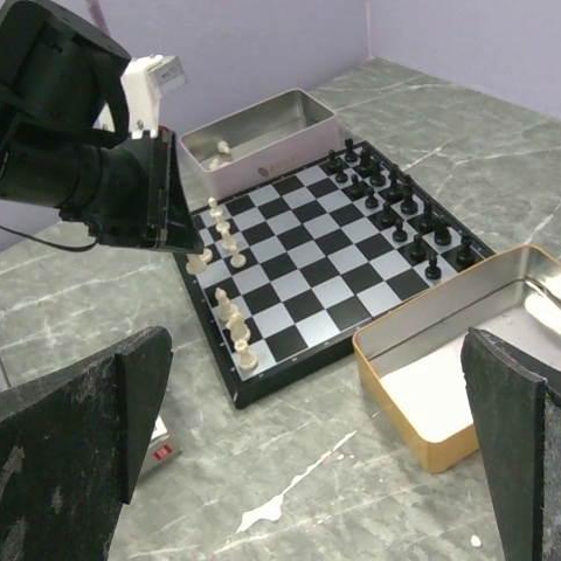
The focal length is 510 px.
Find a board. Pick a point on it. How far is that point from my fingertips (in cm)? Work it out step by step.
Where the fingertips would meet: at (314, 342), depth ~ 14.9 cm
Board: at (330, 274), depth ~ 50.7 cm
Ahead = object depth - fingertip depth = 50.7 - 14.9 = 35.8 cm
Right of the fingertips ~ 0.2 cm
Down from the fingertips ~ -2.3 cm
Distance = sqrt(ahead**2 + right**2 + down**2) = sqrt(35.8**2 + 0.2**2 + (-2.3)**2) = 35.9 cm
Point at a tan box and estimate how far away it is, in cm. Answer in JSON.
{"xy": [519, 297], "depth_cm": 46.5}
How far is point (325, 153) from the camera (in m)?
0.67
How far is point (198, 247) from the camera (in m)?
0.48
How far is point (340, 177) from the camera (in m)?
0.61
